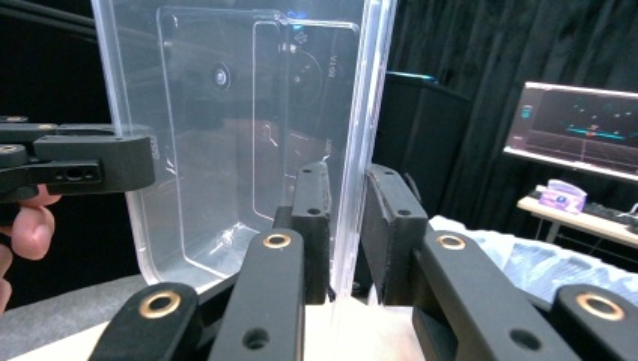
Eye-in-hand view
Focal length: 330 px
Is the blue liner at (527,254) less than 50 centimeters from the camera? True or false?
True
Please tell me whether the surface at (458,203) or the surface at (179,143) is farther from the camera.
The surface at (458,203)
Less than 100 centimeters between the lens and the surface at (462,193)? True or false?
False
How much is the distance from the surface at (258,115) to the blue liner at (527,254)? No need to be exact.
28 centimeters
Depth reading at the surface at (578,220)? No need to be exact.
117 centimeters
